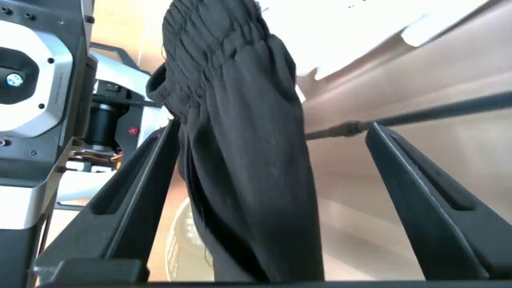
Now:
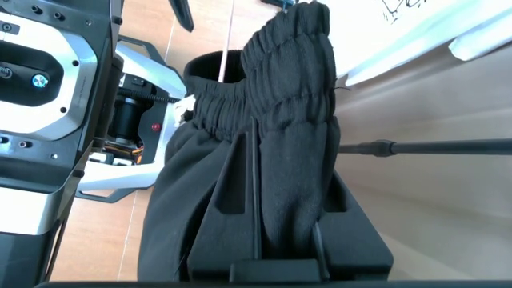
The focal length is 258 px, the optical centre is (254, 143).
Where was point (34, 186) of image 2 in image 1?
[16, 182]
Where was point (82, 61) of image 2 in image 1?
[57, 58]
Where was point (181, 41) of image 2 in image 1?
[152, 46]
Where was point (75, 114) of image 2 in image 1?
[54, 110]
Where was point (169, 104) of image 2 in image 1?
[145, 107]
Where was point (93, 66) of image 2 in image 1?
[68, 63]
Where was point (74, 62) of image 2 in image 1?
[49, 60]
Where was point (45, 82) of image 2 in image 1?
[20, 80]
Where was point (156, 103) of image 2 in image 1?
[132, 108]
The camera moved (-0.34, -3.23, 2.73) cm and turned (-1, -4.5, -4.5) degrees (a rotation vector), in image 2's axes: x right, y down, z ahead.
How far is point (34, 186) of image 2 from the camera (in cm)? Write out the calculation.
In image 1: (16, 182)
Lens distortion: too large to triangulate
Depth by eye ≈ 31.2 cm
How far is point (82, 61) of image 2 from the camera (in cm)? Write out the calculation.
In image 1: (57, 58)
Lens distortion: small
Corrected for the turn = (57, 58) rotated by (1, 4.5, 4.5) degrees = (93, 44)
Parallax in y = 44 - 61 = -17 px
Pixels from centre = 44 - 143 = -99 px
Depth = (focal length × move down - pixels from centre × move ahead) / parallax = (258 × (-3.23) - (-99) × 2.73) / (-17) = (-833.34 - (-270.27)) / (-17) = -563.07 / (-17) = 33.1 cm
